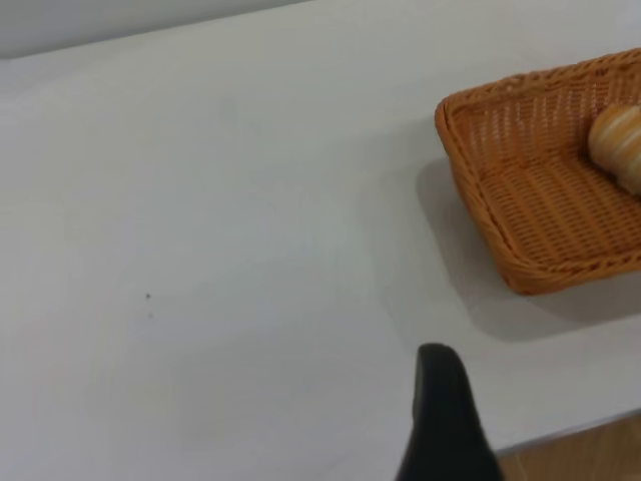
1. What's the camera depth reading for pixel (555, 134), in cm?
around 57.9 centimetres
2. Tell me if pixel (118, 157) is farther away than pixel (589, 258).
yes
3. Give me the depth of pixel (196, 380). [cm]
around 48.6 centimetres
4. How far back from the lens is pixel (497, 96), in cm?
around 53.8 centimetres
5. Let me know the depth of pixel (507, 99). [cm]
around 54.4 centimetres
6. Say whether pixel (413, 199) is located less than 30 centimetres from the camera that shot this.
no
